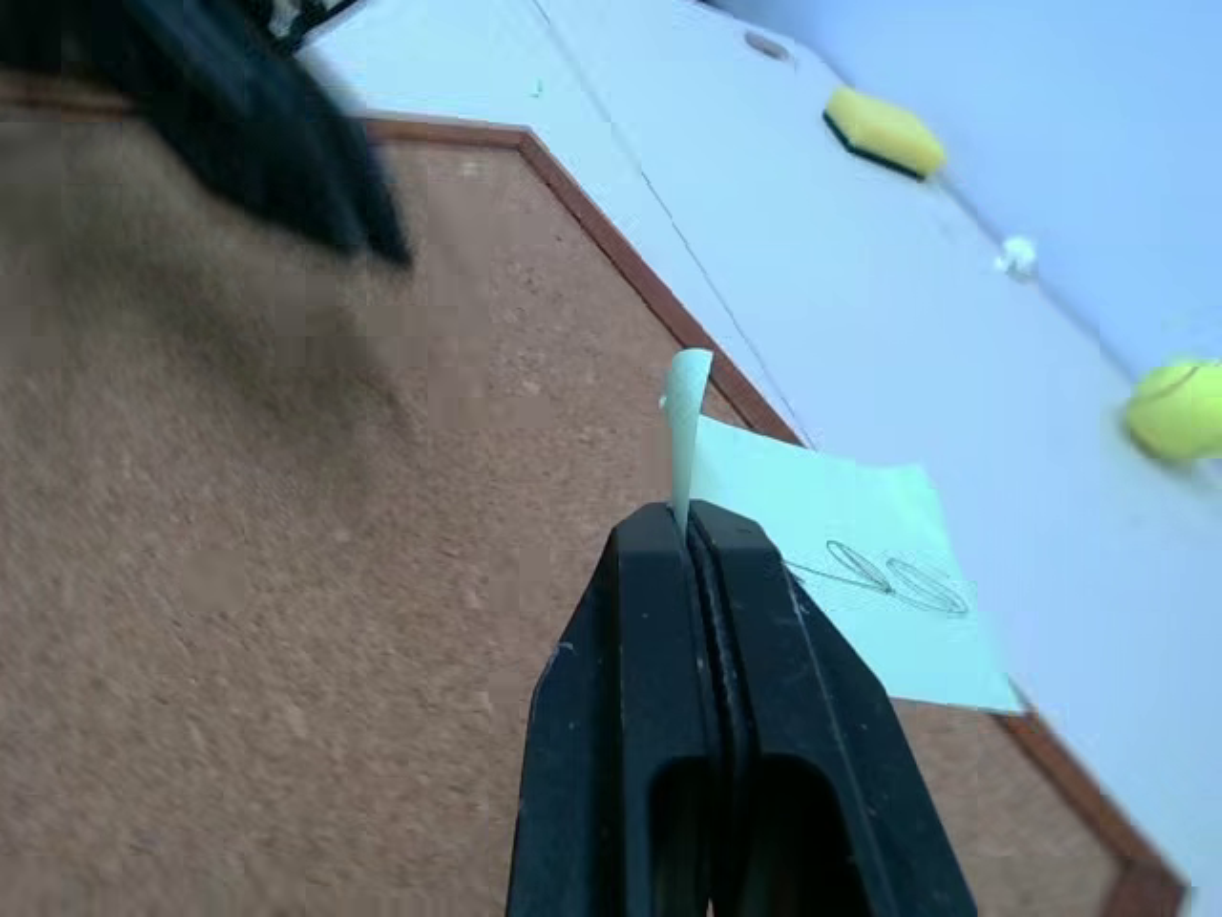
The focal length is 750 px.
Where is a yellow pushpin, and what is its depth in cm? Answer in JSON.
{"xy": [1173, 415], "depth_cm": 44.2}
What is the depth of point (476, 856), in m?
0.146
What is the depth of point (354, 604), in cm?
16.9
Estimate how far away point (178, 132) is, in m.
0.151
